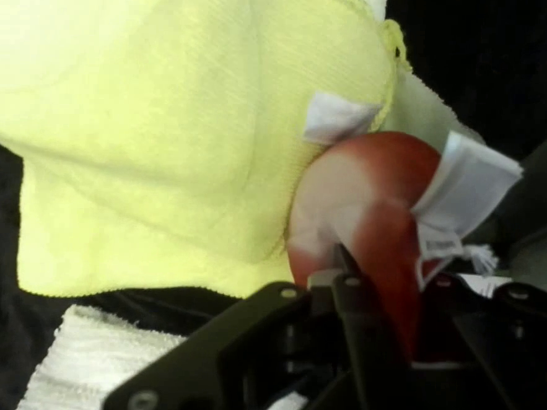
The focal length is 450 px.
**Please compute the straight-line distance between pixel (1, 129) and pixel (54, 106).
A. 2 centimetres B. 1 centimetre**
A

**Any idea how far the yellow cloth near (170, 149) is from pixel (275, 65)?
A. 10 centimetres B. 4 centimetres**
B

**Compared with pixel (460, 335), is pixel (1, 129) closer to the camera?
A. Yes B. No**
B

